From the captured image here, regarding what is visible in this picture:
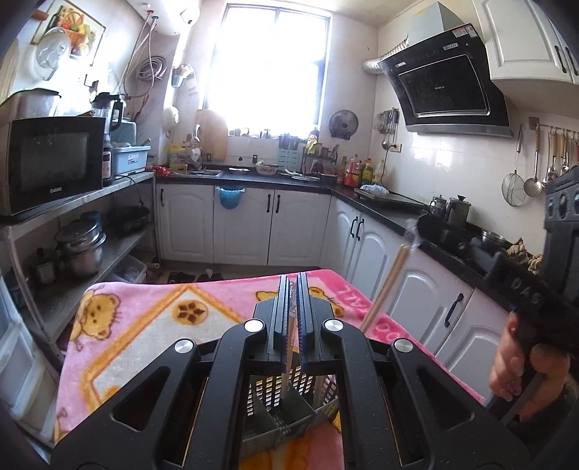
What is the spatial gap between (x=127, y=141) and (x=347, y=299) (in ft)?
5.01

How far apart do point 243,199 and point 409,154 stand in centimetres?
129.3

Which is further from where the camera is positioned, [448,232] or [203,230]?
[203,230]

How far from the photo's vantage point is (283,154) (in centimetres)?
193.4

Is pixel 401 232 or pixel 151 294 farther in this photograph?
pixel 401 232

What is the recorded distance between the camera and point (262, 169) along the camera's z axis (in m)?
1.75

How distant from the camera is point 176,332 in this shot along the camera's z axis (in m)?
0.40

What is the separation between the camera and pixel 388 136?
1715 mm

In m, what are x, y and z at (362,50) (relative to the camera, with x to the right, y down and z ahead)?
(0.768, -1.896, 1.680)

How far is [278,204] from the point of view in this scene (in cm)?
152.2

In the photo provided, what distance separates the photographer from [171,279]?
4.622 feet

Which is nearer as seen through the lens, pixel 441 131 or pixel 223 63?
pixel 441 131

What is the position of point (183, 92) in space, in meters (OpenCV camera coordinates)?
(-0.946, -1.234, 1.553)

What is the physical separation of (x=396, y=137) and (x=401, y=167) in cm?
28.4

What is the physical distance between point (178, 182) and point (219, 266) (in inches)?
27.33

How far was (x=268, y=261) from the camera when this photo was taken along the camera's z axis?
1.68m

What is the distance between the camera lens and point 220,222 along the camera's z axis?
4.888 ft

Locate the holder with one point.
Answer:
[279, 419]
